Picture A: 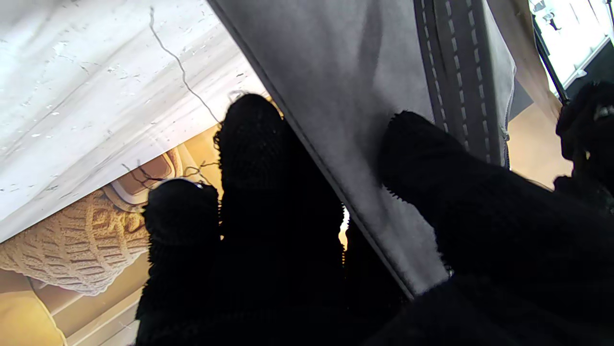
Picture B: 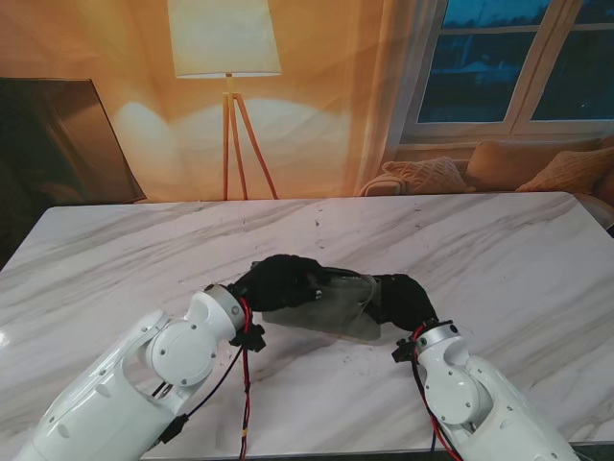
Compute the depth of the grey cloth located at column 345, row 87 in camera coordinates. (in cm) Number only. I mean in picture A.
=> 8.8
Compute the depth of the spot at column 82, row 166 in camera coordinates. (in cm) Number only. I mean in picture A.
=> 31.8
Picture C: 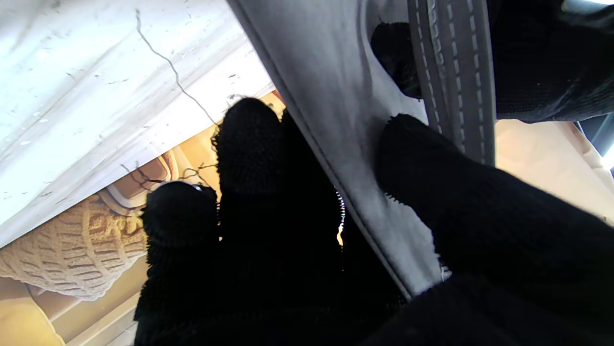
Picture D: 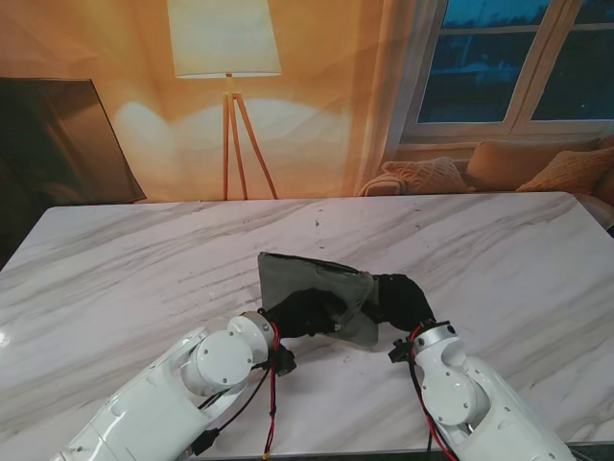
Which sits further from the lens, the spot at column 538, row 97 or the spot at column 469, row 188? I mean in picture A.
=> spot at column 538, row 97
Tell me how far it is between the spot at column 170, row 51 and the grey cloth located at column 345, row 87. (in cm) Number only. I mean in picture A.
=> 18.4
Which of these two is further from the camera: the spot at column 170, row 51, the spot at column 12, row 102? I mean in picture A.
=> spot at column 170, row 51
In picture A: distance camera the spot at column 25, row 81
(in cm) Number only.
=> 15.0
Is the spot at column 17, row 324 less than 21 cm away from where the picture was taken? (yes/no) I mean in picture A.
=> No.
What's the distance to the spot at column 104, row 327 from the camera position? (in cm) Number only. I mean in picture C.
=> 41.5
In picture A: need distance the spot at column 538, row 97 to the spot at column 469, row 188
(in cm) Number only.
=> 113.5
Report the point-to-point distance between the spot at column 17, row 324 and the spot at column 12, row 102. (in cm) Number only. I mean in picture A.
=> 43.7
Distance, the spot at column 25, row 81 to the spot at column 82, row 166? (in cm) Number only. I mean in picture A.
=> 20.5
